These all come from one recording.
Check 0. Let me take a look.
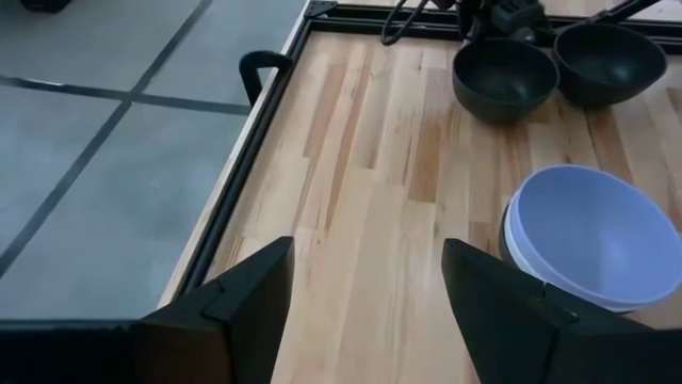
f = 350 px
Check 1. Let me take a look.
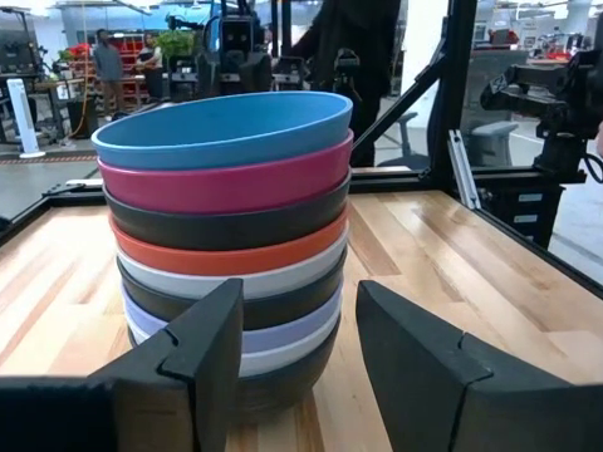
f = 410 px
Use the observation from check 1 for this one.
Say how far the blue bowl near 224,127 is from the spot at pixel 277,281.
~15.1 cm

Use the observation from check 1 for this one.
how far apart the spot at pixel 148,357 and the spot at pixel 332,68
Looks like 172.7 cm.

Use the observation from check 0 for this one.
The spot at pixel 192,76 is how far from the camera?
Depth: 210.1 cm.

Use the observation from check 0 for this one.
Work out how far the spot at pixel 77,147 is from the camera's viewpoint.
Maybe 181.8 cm.

